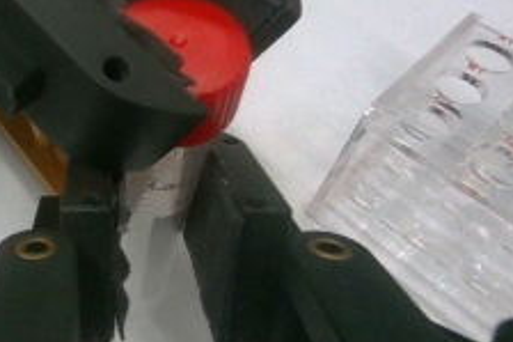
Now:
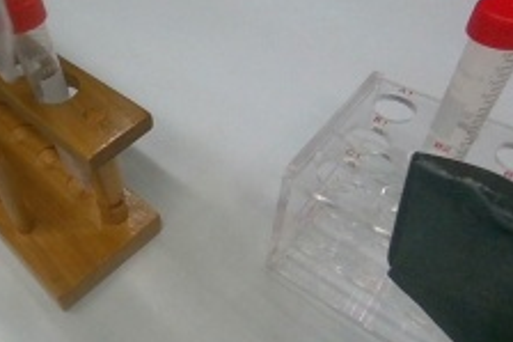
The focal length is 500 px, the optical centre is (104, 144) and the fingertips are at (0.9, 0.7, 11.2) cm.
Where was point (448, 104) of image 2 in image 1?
out of view
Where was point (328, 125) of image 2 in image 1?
[420, 64]
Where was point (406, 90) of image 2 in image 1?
[506, 39]
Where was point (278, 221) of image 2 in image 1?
[340, 163]
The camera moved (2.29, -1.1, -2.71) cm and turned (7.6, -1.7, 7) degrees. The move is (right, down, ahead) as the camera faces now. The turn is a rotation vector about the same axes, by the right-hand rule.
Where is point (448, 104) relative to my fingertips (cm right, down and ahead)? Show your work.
Same point in image 1: out of view, so can't triangulate
Estimated depth: about 19.3 cm
Right of the camera = (x - centre x) * depth / focal length = (448 - 104) * 19.3 / 500 = 13.3 cm
Down from the camera = (y - centre y) * depth / focal length = (104 - 144) * 19.3 / 500 = -1.5 cm
Offset = (right, down, depth) - fingertips = (13.3, -1.5, 19.3) - (0.9, 0.7, 11.2) = (12.4, -2.2, 8.1) cm
Is that point where the fingertips would close? no
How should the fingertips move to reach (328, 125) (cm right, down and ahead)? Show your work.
Same point in image 1: (420, 64)
Lens distortion: small
Without the rotation = (420, 64) rotated by (-7.6, 1.7, -7) degrees = (427, 91)
Parallax in x = 427 - 328 = 99 px
Pixels from centre = 427 - 104 = 323 px
Depth = (focal length * move right - pixels from centre * move ahead) / parallax = (500 * 2.29 - 323 * (-2.71)) / 99 = (1145 - (-875.33)) / 99 = 2020.33 / 99 = 20.4 cm
Right of the camera = (x - centre x) * depth / focal length = (328 - 104) * 20.4 / 500 = 9.1 cm
Down from the camera = (y - centre y) * depth / focal length = (125 - 144) * 20.4 / 500 = -0.8 cm
Offset = (right, down, depth) - fingertips = (9.1, -0.8, 20.4) - (0.9, 0.7, 11.2) = (8.2, -1.5, 9.2) cm
Is that point where the fingertips would close? no
